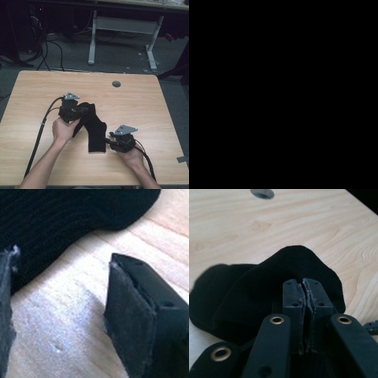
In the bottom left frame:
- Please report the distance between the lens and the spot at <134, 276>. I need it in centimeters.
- Roughly 9 centimeters
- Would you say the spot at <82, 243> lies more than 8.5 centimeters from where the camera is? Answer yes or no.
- Yes
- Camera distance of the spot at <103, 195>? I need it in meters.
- Roughly 0.14 meters
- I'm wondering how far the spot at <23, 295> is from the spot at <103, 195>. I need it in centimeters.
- Roughly 6 centimeters
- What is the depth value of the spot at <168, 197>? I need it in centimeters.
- Roughly 14 centimeters
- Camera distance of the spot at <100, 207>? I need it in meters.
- Roughly 0.13 meters
